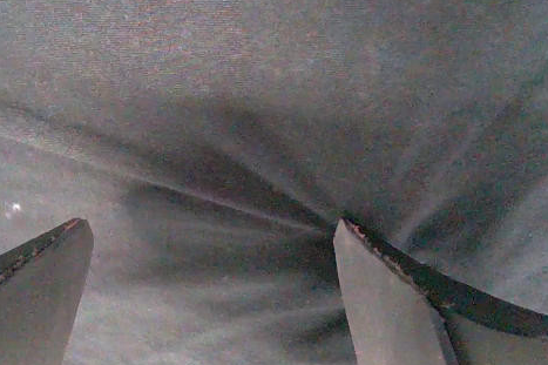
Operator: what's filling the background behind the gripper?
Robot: wrinkled dark grey fabric
Operator: How far does the hand need to go straight ahead to be even with the cloth at x=234, y=67 (millimeters)?
Robot: 20
Operator: Is the arm lined up on the cloth at x=234, y=67, give or take 32 millimeters?
Robot: No
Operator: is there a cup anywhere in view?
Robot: no, there's no cup in view.
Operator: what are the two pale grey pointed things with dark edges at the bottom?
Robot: the gripper's fingers
